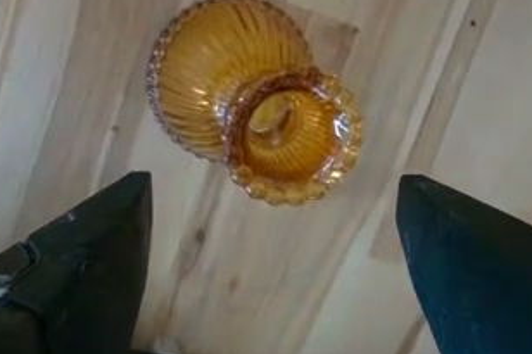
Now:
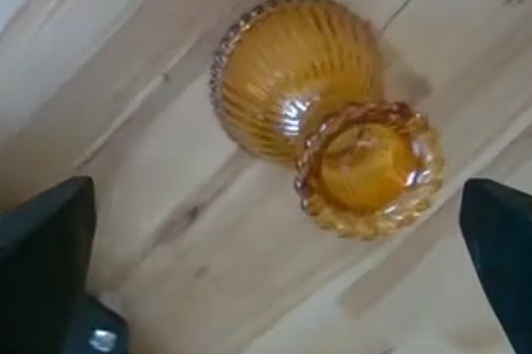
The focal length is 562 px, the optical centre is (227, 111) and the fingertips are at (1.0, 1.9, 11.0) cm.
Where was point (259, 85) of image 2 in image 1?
[191, 100]
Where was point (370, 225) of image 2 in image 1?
[318, 183]
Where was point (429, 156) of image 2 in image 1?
[337, 99]
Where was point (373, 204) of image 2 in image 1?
[316, 162]
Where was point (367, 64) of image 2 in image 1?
[280, 36]
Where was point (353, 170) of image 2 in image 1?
[287, 140]
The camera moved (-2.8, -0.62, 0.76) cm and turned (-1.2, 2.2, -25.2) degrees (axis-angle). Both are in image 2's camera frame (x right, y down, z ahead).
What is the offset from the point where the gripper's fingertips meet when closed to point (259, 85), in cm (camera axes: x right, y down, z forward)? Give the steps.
Match in image 1: (191, 100)
Lens distortion: small
Without the rotation = (191, 100) rotated by (1.2, -2.2, 25.2) degrees = (181, 70)
Disparity in x = 181 - 259 = -78 px
Pixels from centre = 181 - 227 = -46 px
Depth = (focal length · move right - pixels from centre · move ahead) / disparity = (562 · (-2.8) - (-46) · 0.76) / (-78) = (-1573.6 - (-34.96)) / (-78) = -1538.64 / (-78) = 19.7 cm
Right of the camera = (x - centre x) · depth / focal length = (259 - 227) · 19.7 / 562 = 1.1 cm
Down from the camera = (y - centre y) · depth / focal length = (85 - 111) · 19.7 / 562 = -0.9 cm
From the fingertips = (right, down, depth) - fingertips = (1.1, -0.9, 19.7) - (1.0, 1.9, 11.0) = (0.1, -2.8, 8.7) cm
Between the fingers? no
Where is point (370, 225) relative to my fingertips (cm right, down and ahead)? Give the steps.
Match in image 1: (318, 183)
Lens distortion: small
Without the rotation = (318, 183) rotated by (1.2, -2.2, 25.2) degrees = (260, 198)
Disparity in x = 260 - 370 = -110 px
Pixels from centre = 260 - 227 = 33 px
Depth = (focal length · move right - pixels from centre · move ahead) / disparity = (562 · (-2.8) - 33 · 0.76) / (-110) = (-1573.6 - 25.08) / (-110) = -1598.68 / (-110) = 14.5 cm
Right of the camera = (x - centre x) · depth / focal length = (370 - 227) · 14.5 / 562 = 3.7 cm
Down from the camera = (y - centre y) · depth / focal length = (225 - 111) · 14.5 / 562 = 2.9 cm
From the fingertips = (right, down, depth) - fingertips = (3.7, 2.9, 14.5) - (1.0, 1.9, 11.0) = (2.7, 1.0, 3.5) cm
Between the fingers? no
